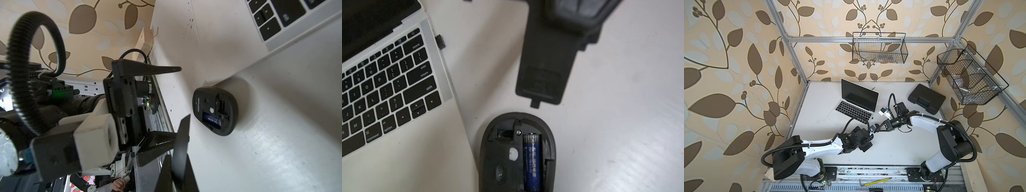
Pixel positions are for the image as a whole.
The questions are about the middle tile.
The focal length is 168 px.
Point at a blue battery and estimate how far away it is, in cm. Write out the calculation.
Location: (533, 161)
Edges: (523, 164), (543, 163)
Size in pixels = √((543 − 523)² + (164 − 163)²) = 20 px
True size ≈ 1.5 cm
Depth = focal length × true size / size in pixels = 168 × 1.5 / 20 = 12.6 cm
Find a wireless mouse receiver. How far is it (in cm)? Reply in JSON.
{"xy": [440, 41], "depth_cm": 19.7}
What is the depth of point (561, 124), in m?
0.155
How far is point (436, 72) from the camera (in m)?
0.194
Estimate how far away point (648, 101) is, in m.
0.141
